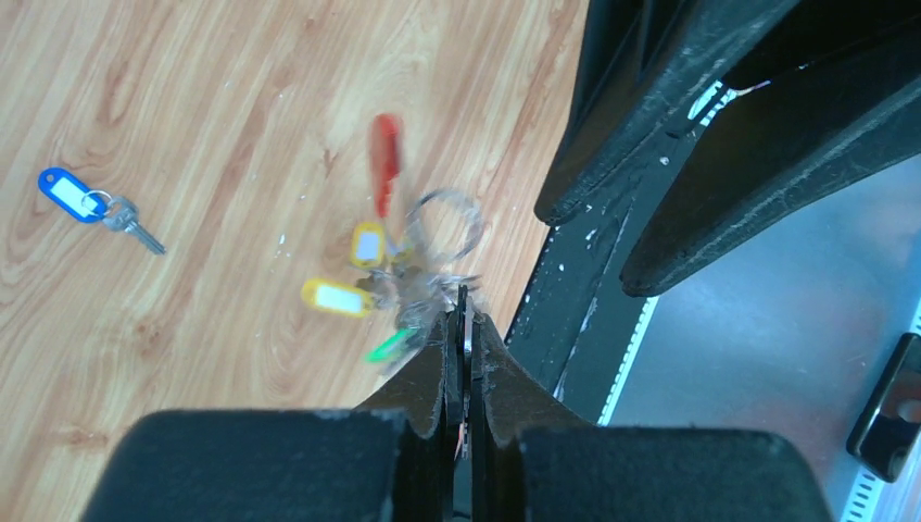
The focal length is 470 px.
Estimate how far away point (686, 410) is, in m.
0.483
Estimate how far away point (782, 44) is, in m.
0.125
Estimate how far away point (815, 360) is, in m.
0.523
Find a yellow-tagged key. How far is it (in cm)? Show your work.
Pixel: (327, 296)
Opposite edges: (302, 290), (372, 307)
Size in the image = √((372 - 302)² + (307 - 290)²) = 72 px
Physical size ≈ 6.0 cm
Depth = focal length × physical size / size in the image = 470 × 6.0 / 72 = 39.2 cm
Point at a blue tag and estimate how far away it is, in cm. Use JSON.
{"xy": [62, 187], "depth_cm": 33.9}
